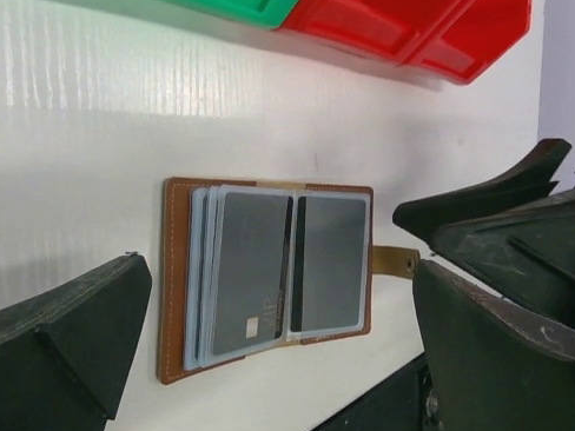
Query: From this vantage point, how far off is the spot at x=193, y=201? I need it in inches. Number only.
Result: 9.0
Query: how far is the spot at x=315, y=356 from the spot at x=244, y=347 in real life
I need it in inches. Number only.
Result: 3.2
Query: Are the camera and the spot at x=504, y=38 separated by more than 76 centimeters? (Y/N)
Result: N
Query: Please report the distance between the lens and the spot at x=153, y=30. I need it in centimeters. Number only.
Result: 21.2
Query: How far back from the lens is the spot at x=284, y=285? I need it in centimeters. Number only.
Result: 27.8
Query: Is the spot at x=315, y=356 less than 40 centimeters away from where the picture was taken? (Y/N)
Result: Y
